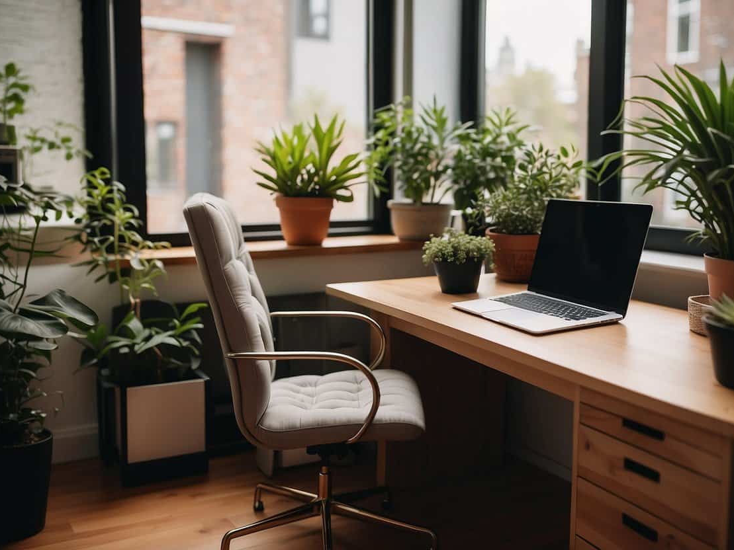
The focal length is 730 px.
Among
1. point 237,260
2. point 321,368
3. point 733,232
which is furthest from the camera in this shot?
point 321,368

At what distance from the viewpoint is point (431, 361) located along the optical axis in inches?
99.6

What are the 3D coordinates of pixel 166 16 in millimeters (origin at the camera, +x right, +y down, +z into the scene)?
(-824, -1062, 3002)

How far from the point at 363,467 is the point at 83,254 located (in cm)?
133

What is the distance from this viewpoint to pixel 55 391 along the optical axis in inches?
106

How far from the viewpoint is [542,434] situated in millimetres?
2737

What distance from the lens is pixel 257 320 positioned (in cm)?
195

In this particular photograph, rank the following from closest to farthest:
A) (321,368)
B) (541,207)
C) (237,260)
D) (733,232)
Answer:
(733,232)
(237,260)
(541,207)
(321,368)

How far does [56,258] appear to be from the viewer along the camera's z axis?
2706mm

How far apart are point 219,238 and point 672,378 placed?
1111mm

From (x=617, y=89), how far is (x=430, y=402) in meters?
1.30

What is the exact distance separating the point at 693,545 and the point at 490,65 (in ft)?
8.10

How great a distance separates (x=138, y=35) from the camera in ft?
9.39

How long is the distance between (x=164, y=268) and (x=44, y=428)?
0.76 metres

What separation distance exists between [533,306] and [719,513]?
0.89 metres

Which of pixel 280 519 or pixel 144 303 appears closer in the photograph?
pixel 280 519

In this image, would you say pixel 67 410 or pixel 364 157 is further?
pixel 364 157

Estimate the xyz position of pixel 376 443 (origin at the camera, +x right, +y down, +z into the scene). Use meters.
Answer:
(0.04, 0.66, 2.85)

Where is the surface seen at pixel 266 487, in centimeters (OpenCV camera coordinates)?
(-32, 68, 233)

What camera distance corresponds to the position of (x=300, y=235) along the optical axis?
9.82ft

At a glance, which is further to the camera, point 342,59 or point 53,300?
point 342,59

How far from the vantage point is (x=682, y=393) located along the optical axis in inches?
52.6

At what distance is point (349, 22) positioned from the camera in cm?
344
